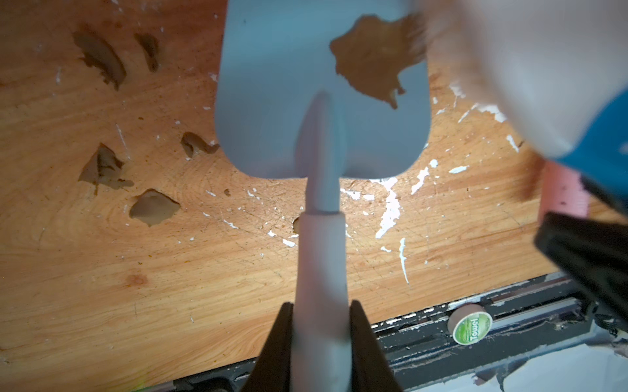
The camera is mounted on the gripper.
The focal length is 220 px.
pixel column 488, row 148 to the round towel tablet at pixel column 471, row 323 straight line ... 180 millimeters
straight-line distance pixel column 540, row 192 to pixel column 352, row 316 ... 221 millimeters
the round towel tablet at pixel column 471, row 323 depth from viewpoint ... 237 millimeters
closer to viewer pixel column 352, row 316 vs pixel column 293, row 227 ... pixel column 352, row 316
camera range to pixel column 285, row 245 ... 182 millimeters
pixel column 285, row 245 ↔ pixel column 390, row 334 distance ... 159 millimeters
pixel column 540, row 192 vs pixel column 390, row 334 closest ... pixel column 540, row 192
